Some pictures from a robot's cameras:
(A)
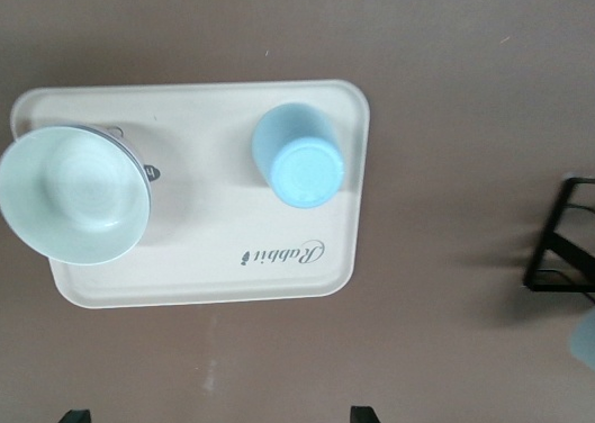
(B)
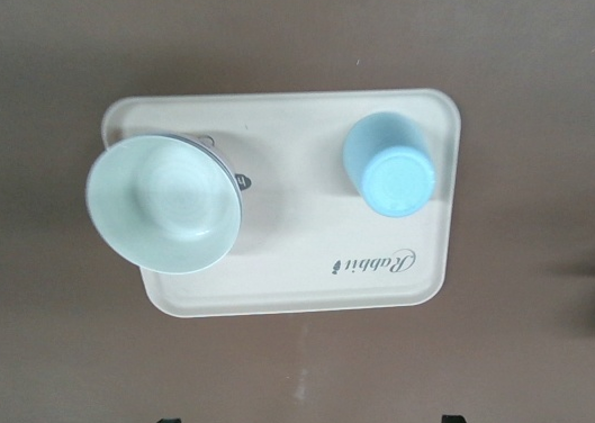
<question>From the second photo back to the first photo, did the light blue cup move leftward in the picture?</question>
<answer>yes</answer>
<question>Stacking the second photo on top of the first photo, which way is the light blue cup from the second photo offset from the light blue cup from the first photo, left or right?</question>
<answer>right</answer>
